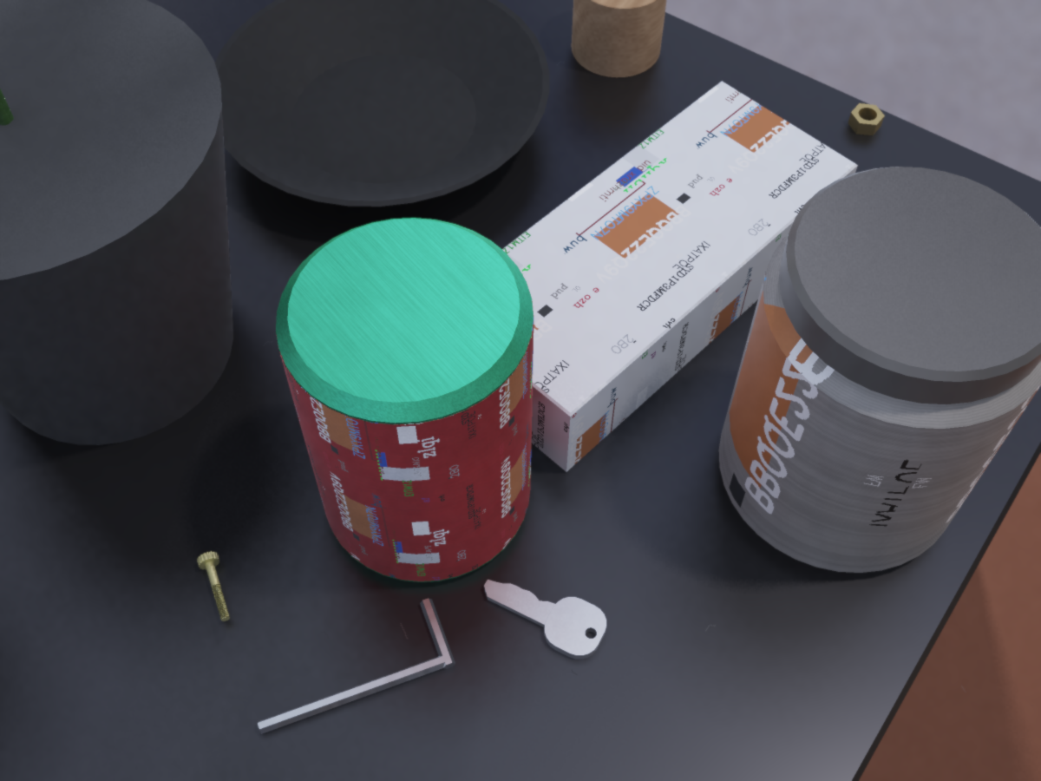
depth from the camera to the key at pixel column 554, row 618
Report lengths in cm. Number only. 39.6
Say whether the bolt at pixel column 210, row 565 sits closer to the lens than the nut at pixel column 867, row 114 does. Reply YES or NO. YES
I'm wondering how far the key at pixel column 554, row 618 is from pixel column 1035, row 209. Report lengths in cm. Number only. 28.2
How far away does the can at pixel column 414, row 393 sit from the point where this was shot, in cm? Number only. 31.8
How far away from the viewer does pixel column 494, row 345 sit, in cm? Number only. 32.7
